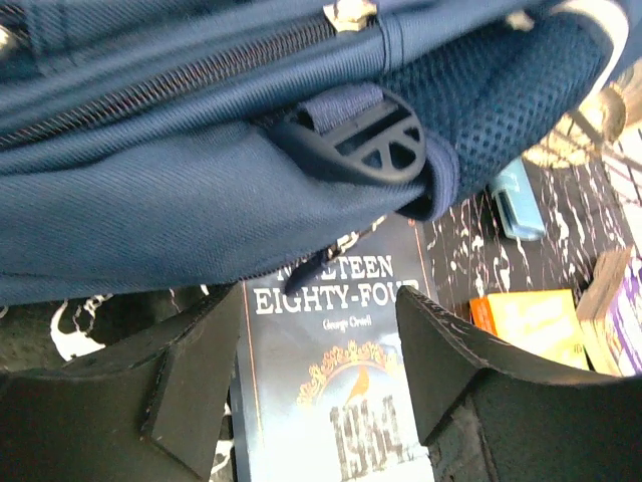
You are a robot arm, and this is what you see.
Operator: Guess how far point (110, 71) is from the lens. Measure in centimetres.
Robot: about 9.2cm
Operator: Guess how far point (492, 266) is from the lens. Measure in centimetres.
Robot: about 39.0cm
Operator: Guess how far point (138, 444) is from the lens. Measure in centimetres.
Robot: about 7.0cm
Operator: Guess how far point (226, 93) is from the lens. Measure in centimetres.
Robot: about 9.7cm
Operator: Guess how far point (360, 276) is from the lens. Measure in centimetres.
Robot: about 25.9cm
